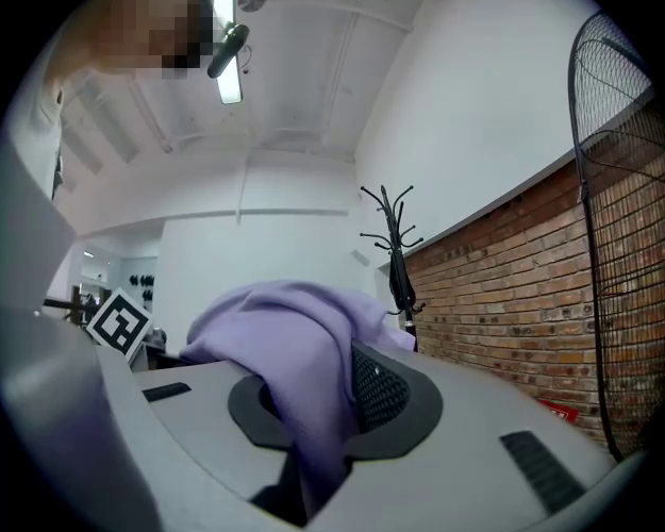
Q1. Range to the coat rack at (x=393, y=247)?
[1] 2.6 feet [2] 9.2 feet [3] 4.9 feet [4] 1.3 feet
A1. [1]

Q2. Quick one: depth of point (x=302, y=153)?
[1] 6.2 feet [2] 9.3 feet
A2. [1]

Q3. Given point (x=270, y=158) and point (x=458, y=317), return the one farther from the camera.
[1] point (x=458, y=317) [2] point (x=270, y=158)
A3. [2]

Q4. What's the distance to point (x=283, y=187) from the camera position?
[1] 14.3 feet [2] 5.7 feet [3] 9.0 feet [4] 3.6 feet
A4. [2]

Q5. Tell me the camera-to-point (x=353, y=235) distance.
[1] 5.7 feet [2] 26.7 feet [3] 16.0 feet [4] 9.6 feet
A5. [1]

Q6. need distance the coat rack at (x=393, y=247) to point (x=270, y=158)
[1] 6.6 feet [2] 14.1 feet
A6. [1]

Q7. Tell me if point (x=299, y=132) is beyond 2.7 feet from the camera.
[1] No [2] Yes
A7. [2]

